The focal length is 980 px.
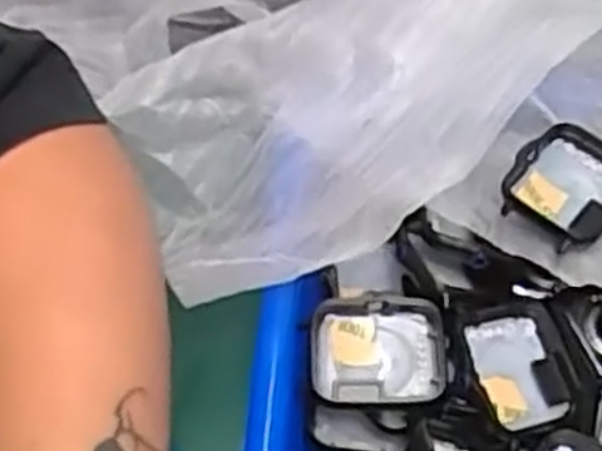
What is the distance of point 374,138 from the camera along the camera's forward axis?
348 millimetres

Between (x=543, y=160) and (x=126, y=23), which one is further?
(x=126, y=23)

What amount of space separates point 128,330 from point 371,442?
0.338 feet

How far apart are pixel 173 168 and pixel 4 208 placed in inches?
4.17

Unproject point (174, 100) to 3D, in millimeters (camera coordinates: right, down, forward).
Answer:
(-47, -47, 371)

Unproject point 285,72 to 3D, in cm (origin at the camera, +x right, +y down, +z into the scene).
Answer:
(-0.6, -5.8, 37.2)

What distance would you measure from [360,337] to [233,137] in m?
0.10

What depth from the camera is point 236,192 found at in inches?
14.49

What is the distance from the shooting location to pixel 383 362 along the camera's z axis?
317 mm

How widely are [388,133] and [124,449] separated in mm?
164

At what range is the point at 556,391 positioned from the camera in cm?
32.0

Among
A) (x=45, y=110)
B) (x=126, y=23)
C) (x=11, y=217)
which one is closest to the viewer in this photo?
(x=11, y=217)

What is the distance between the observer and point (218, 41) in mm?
375

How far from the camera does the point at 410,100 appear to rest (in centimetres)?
35.2

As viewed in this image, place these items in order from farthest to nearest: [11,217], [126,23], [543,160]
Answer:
[126,23]
[543,160]
[11,217]

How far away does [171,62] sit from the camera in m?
0.37

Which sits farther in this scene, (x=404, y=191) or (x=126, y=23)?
(x=126, y=23)

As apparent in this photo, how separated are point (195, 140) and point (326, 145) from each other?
52 mm

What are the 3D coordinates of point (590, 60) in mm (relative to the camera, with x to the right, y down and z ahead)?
(120, -69, 402)

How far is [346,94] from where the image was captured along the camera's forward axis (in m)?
0.36

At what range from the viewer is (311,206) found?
0.34m

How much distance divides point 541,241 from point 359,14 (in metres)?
0.12
